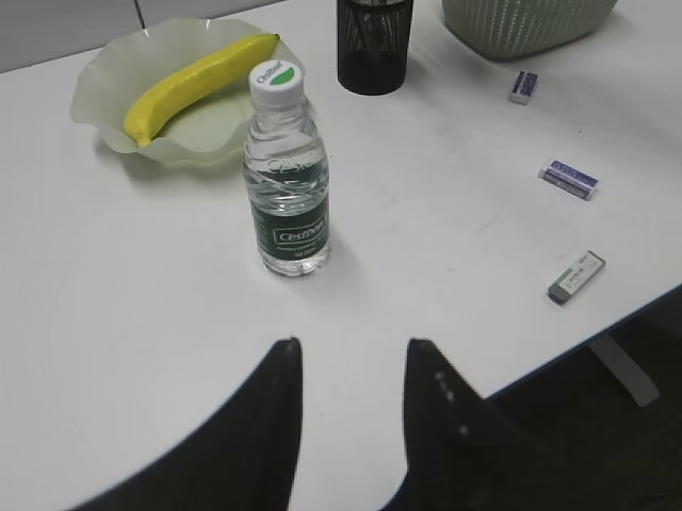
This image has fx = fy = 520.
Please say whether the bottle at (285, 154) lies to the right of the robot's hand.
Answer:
nope
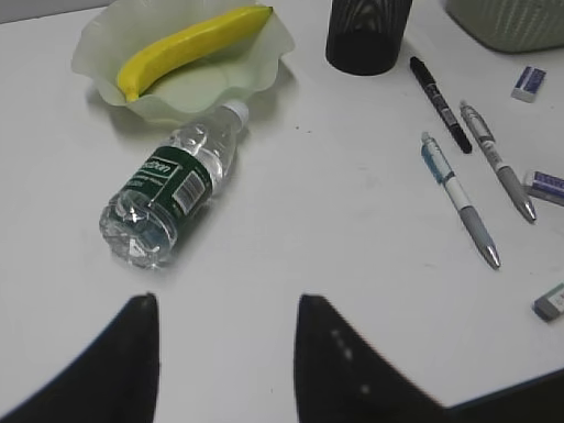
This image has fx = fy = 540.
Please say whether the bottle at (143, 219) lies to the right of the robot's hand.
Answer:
nope
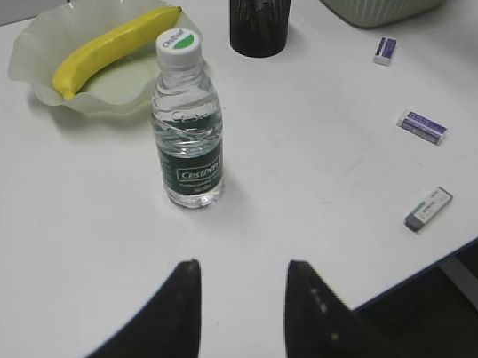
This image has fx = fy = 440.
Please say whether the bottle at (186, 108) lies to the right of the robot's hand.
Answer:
nope
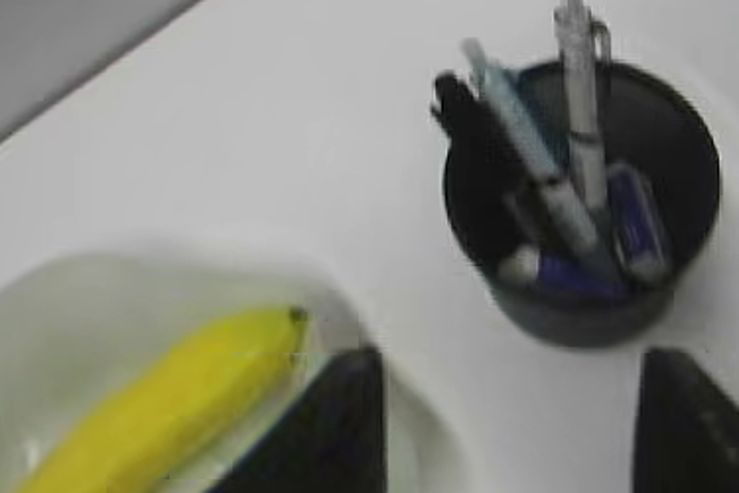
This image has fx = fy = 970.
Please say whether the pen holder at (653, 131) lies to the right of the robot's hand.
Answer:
yep
